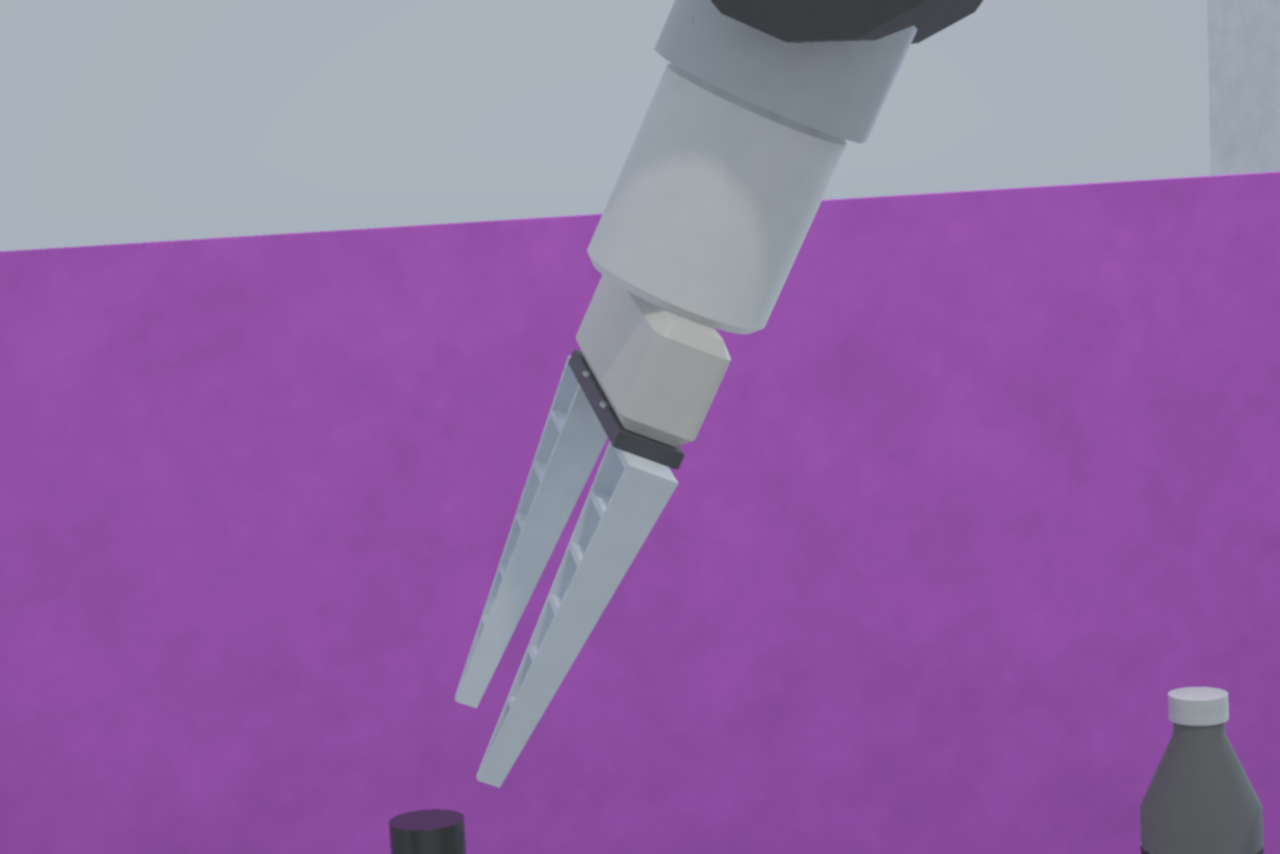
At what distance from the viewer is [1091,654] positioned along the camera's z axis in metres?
1.598

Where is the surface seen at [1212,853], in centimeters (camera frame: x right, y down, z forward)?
(28.8, 21.4, 126.6)

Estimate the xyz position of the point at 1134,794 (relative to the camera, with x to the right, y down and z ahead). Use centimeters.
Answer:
(31.8, 23.6, 161.7)

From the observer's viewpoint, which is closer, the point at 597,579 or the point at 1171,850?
the point at 597,579

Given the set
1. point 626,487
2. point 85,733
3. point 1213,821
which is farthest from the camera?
point 85,733

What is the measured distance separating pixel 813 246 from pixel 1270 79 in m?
4.872

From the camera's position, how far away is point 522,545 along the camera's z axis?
0.873 meters

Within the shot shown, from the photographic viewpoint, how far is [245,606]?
4.706ft

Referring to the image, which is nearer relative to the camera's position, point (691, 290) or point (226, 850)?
point (691, 290)

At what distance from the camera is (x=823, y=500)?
153.3cm

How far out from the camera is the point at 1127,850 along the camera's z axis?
1.620m

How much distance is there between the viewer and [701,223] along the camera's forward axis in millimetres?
785

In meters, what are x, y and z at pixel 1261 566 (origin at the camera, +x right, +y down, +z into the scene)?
(0.402, 0.090, 1.628)

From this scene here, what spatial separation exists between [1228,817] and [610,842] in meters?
0.404

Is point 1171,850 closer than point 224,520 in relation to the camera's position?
Yes

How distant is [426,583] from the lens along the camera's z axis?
1.464 metres

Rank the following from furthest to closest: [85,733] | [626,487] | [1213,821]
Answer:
[85,733] → [1213,821] → [626,487]

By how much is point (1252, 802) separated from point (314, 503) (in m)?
0.543

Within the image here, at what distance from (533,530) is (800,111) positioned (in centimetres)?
18.7

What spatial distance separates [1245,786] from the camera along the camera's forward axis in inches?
50.32

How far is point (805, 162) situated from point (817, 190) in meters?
0.015

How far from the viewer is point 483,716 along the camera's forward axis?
148.3 cm

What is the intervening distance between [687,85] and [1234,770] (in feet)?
2.080
